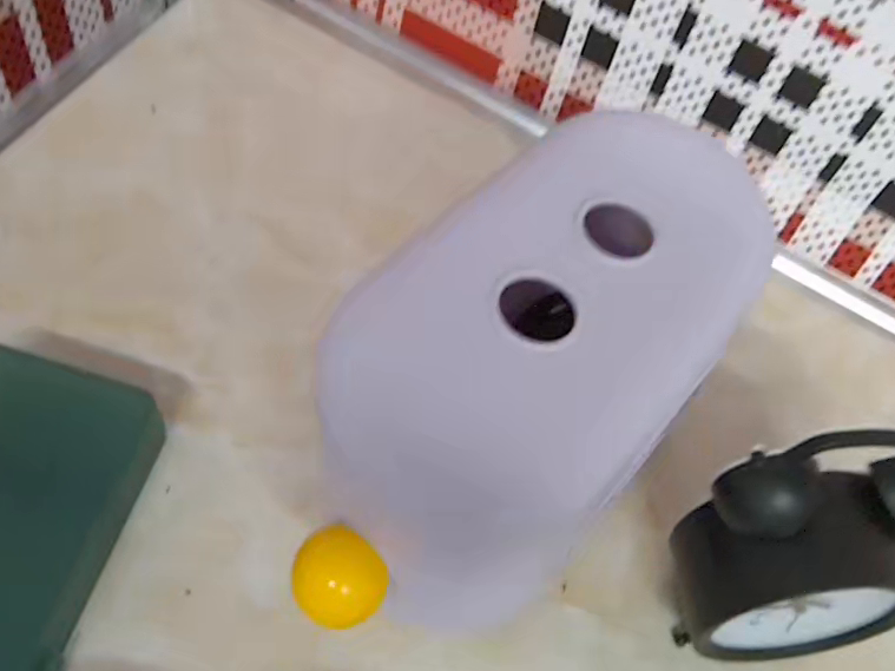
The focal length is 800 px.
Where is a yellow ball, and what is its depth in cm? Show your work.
Location: (337, 577)
Edges: (302, 544), (373, 615)
Span in the image = √((373 - 302)² + (615 - 544)²) = 100 px
Real span ≈ 3.0 cm
Depth = focal length × real span / span in the image = 800 × 3.0 / 100 = 24.0 cm
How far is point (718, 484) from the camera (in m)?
0.279
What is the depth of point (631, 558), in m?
0.346
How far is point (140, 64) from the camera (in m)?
0.409
